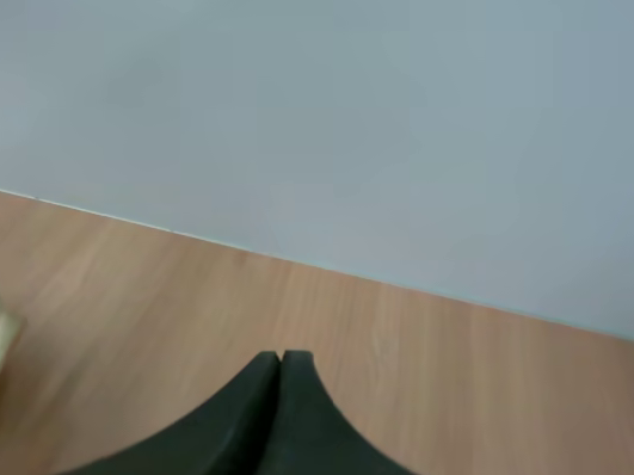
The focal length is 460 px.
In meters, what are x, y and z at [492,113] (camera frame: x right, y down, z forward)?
(0.115, -0.081, 0.298)

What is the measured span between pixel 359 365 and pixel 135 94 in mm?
266

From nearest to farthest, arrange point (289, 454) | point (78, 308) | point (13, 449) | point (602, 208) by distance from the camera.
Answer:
1. point (289, 454)
2. point (13, 449)
3. point (602, 208)
4. point (78, 308)

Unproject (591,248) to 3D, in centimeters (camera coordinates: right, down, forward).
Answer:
(21.2, 0.9, 34.7)

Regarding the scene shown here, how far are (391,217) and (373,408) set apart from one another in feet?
0.48

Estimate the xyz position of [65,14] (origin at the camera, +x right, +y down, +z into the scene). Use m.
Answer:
(-0.172, -0.152, 0.323)

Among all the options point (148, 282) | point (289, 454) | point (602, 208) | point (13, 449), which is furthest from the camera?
point (148, 282)

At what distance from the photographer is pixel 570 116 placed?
287 mm

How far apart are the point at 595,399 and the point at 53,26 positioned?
0.49m

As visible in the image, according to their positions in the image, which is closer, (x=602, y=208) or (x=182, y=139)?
(x=602, y=208)

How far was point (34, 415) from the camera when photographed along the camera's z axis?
0.992ft

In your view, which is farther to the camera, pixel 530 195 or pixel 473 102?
pixel 530 195

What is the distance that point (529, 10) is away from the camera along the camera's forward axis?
0.837ft

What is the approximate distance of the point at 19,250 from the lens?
40.7 centimetres

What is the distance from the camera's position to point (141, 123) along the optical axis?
36.8 centimetres

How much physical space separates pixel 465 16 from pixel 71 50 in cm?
27.3

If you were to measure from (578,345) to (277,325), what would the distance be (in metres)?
0.26

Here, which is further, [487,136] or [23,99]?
[23,99]

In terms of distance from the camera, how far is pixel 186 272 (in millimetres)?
407

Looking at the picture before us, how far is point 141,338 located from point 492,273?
0.941 feet

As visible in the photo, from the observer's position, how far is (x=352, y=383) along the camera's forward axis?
0.34 m

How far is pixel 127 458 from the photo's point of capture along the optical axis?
0.06m

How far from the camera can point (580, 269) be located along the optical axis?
1.184ft
